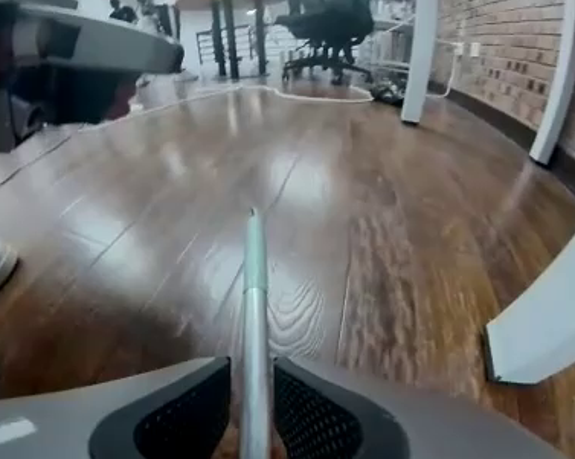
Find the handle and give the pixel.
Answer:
[252, 304]

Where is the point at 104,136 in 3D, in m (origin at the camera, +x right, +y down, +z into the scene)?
(-0.578, -0.316, 0.579)

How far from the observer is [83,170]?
393 mm

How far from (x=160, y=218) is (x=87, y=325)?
15.5cm

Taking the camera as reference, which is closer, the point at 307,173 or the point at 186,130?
the point at 307,173

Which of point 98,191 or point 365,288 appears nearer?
point 365,288

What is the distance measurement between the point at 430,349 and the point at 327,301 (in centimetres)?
9.4

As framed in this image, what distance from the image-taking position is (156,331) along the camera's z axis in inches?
6.04

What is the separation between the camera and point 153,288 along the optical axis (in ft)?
0.605

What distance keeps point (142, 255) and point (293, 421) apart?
216 mm

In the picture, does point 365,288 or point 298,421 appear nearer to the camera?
point 298,421

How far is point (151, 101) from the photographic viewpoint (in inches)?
37.94

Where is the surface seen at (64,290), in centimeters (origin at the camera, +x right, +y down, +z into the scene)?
(-23.0, 6.1, 16.7)

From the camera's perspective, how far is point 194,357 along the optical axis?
5.60 inches

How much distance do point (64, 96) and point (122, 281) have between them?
0.169 meters

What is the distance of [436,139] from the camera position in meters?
0.576

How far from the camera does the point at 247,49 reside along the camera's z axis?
306.3 cm

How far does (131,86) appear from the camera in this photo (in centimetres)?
12.6
